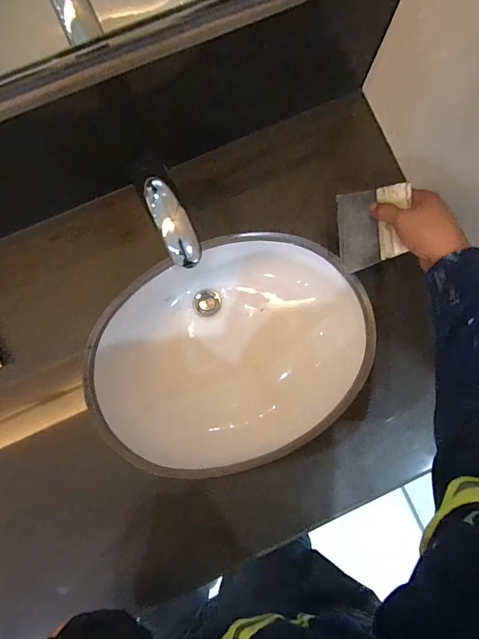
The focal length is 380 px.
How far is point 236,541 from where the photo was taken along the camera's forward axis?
0.578 meters

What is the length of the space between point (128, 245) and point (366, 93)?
44.3cm

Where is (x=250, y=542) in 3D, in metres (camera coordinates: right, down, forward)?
(0.017, 0.352, 0.576)

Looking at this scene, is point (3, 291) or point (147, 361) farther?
point (147, 361)

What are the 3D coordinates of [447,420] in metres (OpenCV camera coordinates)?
(0.215, 0.104, 0.378)

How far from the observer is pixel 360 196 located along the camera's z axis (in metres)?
0.510

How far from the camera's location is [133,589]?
0.534 meters

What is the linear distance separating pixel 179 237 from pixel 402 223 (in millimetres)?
254

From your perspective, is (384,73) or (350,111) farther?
(350,111)

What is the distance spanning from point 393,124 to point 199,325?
0.474 m

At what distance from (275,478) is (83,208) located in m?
0.522

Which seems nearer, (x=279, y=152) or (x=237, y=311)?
(x=279, y=152)

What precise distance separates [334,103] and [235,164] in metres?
0.180

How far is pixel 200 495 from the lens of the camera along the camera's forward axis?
0.599 m

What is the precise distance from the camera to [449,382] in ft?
1.265

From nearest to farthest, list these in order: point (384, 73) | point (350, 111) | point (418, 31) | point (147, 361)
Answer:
point (418, 31)
point (384, 73)
point (350, 111)
point (147, 361)

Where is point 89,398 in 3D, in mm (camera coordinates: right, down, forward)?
(-220, 117, 553)

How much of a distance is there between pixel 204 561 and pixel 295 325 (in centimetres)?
43.2

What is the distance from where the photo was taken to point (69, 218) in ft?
1.945

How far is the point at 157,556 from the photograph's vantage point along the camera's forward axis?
559 mm

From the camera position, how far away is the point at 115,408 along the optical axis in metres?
0.659

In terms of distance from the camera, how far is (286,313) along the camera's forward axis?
2.417 ft

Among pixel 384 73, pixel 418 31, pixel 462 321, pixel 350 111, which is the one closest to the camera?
pixel 462 321
